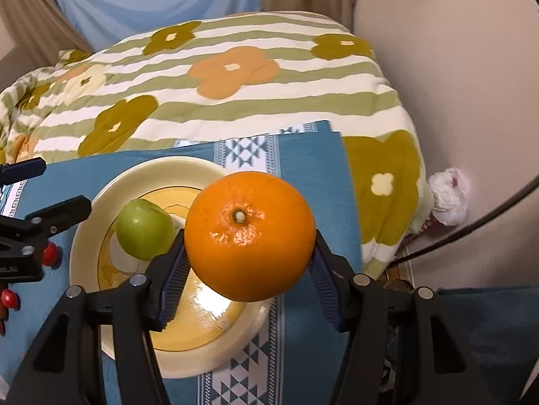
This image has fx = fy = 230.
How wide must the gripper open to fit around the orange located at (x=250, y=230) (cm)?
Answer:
5.7
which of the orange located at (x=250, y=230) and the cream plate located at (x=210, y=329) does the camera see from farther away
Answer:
cream plate
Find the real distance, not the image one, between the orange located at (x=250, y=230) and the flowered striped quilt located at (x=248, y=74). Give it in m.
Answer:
0.643
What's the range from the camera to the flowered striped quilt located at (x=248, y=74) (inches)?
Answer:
25.3
